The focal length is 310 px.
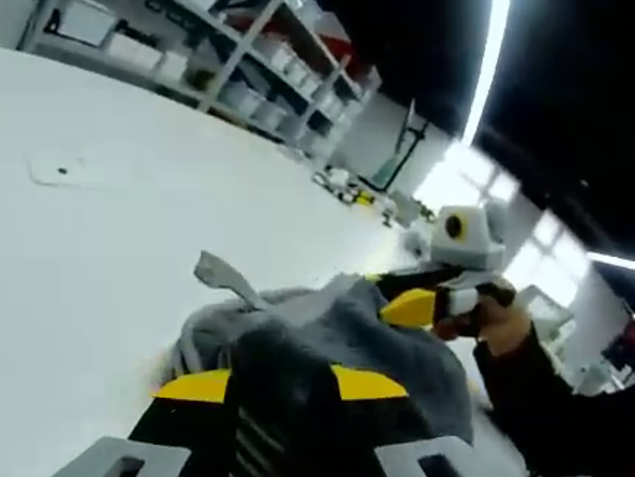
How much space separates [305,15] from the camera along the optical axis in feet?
8.009

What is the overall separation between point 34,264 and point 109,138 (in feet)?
0.890

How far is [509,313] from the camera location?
0.302m

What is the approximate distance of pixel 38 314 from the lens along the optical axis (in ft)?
0.337

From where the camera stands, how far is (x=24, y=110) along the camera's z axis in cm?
22.1

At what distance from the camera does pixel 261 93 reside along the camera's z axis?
11.824 feet

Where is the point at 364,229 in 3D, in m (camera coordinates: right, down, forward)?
(0.136, -0.025, 0.895)

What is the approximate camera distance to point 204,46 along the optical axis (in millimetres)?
2419

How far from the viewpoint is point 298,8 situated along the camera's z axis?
7.481ft

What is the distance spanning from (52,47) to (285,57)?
208.4 centimetres

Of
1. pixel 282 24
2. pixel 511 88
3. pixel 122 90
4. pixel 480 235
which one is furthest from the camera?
pixel 511 88

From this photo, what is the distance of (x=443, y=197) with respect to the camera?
17.991 ft

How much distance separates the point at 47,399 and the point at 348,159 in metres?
5.919

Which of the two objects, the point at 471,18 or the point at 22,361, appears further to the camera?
the point at 471,18

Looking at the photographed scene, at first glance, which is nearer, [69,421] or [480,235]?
[69,421]

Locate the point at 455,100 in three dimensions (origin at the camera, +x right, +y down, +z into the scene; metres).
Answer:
(2.353, -2.238, 4.474)

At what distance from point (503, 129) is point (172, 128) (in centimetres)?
529.4

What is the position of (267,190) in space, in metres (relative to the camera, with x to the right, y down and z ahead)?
(-0.095, -0.093, 0.592)

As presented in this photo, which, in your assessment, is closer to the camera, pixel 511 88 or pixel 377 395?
pixel 377 395

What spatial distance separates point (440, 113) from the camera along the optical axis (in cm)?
531.4

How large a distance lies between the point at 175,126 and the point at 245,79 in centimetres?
311.4

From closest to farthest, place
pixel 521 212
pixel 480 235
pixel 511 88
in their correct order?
pixel 480 235
pixel 511 88
pixel 521 212

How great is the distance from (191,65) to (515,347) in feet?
10.280
